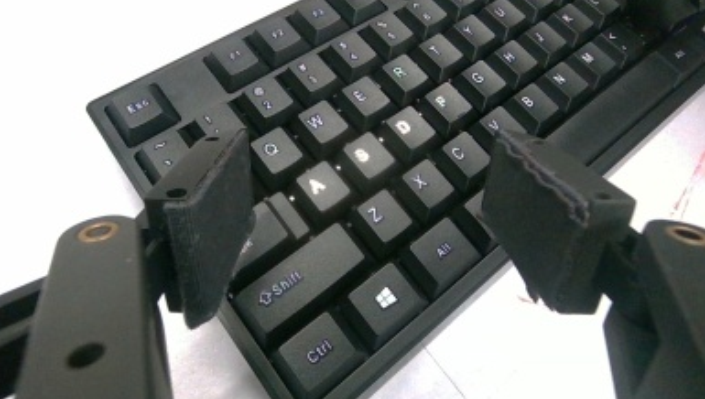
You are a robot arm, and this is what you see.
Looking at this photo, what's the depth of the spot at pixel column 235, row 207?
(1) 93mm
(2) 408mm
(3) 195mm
(1) 93mm

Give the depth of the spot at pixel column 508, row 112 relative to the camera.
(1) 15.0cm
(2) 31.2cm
(1) 15.0cm

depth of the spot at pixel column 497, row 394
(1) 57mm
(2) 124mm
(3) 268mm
(2) 124mm

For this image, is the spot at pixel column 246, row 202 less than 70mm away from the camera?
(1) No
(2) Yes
(1) No

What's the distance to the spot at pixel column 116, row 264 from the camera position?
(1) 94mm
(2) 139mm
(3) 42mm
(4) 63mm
(4) 63mm

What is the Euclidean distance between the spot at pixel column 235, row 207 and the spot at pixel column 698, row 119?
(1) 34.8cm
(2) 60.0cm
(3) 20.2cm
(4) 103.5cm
(3) 20.2cm

